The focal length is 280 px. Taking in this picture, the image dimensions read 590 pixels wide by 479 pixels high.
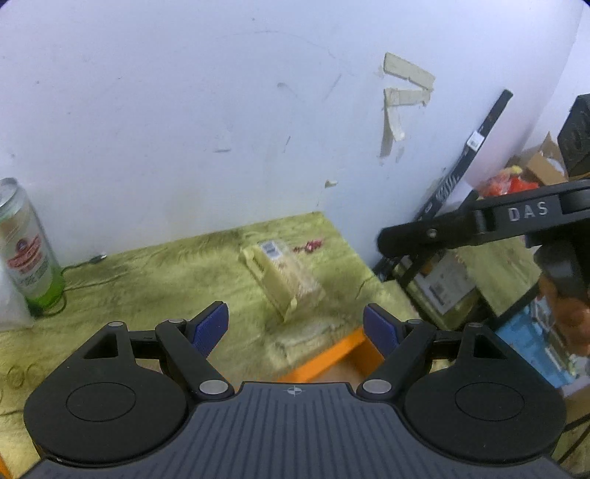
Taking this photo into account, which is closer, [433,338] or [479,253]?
[433,338]

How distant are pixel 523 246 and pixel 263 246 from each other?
2.157ft

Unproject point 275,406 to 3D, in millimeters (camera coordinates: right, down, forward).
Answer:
(-5, 37, 55)

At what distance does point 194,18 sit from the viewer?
17.9cm

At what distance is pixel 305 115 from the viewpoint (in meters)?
0.341

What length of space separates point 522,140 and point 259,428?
1781mm

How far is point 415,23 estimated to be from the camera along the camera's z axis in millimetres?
288

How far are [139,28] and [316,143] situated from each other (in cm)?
28.9

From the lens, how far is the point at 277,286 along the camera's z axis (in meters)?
0.342

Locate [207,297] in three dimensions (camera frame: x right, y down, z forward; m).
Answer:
(-0.112, 0.070, 0.333)

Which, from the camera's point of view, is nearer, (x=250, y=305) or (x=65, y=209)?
(x=65, y=209)

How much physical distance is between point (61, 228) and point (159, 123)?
17.7 centimetres

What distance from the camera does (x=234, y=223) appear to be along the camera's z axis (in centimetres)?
42.3

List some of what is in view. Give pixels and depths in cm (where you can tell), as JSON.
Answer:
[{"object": "small red scrap", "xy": [309, 246], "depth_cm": 45.3}, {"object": "wall", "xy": [184, 111], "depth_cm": 25.0}, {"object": "counter", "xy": [155, 273], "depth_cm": 33.0}, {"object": "green can", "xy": [31, 251]}]

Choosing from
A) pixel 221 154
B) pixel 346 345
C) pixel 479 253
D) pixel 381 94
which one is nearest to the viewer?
pixel 346 345

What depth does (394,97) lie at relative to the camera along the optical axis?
0.394 metres

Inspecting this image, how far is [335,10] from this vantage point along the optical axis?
0.767 feet

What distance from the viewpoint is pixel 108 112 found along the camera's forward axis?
0.200 meters
